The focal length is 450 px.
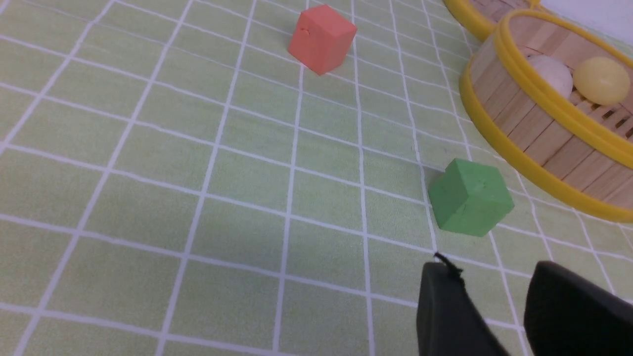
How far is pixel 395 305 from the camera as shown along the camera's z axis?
23.8 centimetres

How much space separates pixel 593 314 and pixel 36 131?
0.247 m

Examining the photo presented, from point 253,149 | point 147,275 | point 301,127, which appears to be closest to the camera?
point 147,275

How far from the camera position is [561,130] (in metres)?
0.342

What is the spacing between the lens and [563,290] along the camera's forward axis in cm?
10.2

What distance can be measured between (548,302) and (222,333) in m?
0.135

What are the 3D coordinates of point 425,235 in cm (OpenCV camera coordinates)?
(6.7, 3.3, 28.2)

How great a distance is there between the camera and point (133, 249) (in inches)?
8.08

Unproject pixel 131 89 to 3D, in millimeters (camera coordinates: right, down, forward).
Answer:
(-113, -57, 270)

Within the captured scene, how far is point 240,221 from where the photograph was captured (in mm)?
237

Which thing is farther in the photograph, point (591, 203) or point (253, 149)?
point (591, 203)

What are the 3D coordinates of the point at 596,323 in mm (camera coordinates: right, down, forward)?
(56, 28, 91)

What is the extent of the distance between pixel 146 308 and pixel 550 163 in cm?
31.5

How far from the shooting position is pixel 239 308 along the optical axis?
205mm

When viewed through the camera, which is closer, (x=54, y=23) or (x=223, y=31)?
(x=54, y=23)

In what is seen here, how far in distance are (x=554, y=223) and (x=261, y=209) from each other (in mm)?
233

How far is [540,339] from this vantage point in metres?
0.111

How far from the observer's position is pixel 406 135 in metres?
0.348

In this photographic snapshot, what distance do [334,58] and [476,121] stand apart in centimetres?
14.0

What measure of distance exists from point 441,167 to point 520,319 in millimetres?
120

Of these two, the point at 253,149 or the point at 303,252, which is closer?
the point at 303,252

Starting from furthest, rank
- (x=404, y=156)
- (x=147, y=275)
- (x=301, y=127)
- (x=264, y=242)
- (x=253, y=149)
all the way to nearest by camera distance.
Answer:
(x=404, y=156) → (x=301, y=127) → (x=253, y=149) → (x=264, y=242) → (x=147, y=275)

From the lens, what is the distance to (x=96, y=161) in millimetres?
229
